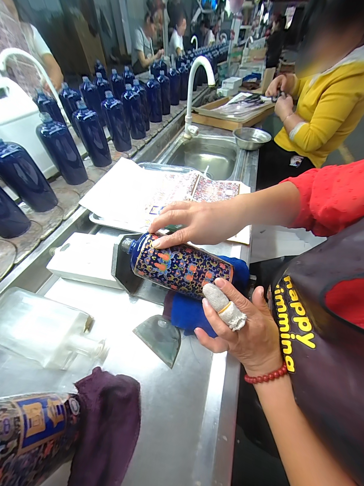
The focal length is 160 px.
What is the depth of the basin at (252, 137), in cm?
75.1
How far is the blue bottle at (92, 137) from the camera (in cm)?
59.7
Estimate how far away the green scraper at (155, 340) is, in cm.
29.7
